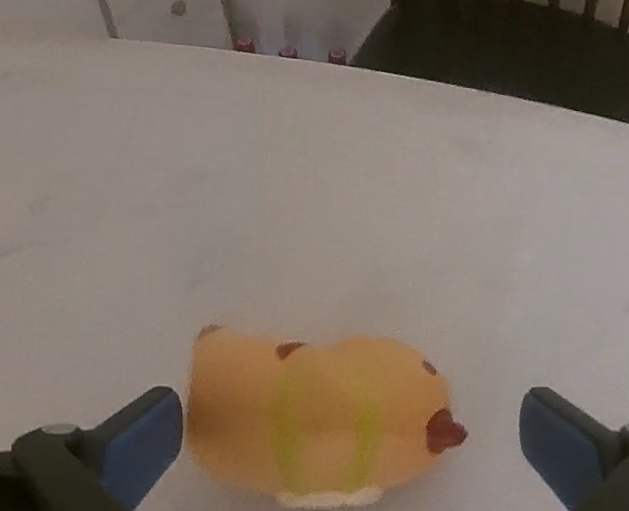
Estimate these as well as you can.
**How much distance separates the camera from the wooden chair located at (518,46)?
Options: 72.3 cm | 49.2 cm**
72.3 cm

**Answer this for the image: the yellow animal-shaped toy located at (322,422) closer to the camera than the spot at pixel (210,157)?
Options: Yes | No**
Yes

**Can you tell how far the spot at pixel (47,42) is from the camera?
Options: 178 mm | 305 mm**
305 mm

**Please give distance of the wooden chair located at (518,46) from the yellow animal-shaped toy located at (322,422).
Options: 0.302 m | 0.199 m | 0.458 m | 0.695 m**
0.695 m

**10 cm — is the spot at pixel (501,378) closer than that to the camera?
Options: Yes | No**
No

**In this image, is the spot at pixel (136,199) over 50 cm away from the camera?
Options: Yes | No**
No

